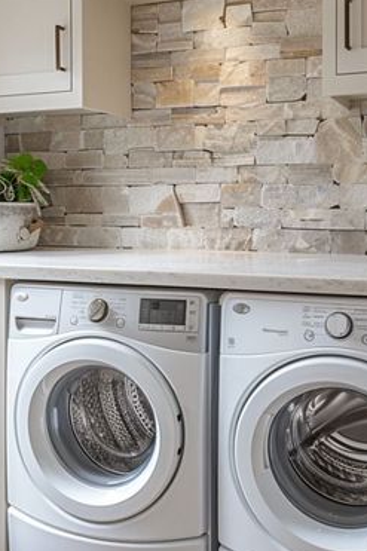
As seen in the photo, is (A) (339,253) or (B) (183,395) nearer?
(B) (183,395)

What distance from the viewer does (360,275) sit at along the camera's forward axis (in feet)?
5.30

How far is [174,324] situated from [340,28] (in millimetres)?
949

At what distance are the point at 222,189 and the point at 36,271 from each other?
2.71 feet

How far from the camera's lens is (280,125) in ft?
7.64

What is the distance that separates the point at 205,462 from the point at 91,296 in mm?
507

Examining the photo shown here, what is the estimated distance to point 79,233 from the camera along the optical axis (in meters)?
2.69

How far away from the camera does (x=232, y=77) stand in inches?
93.6

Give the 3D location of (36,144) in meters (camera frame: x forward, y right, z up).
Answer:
(2.74, -0.58, 0.52)

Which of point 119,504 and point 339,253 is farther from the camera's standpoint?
point 339,253

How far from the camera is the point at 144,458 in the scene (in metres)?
1.92

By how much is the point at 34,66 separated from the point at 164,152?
1.78ft

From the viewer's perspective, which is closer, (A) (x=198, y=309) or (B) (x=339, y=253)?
(A) (x=198, y=309)

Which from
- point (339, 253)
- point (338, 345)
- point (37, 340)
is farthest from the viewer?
point (339, 253)

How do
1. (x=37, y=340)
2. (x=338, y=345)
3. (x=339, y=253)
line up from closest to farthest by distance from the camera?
1. (x=338, y=345)
2. (x=37, y=340)
3. (x=339, y=253)

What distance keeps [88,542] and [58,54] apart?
1.49 metres

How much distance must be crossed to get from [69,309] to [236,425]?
0.54 metres

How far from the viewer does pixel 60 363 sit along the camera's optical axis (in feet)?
6.05

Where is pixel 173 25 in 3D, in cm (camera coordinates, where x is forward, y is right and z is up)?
(245, -4, 91)

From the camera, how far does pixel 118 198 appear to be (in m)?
2.62

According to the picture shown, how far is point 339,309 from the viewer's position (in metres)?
1.57

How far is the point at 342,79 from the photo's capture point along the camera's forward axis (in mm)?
1916

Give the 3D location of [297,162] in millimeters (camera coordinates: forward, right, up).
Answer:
(2317, 389, 384)
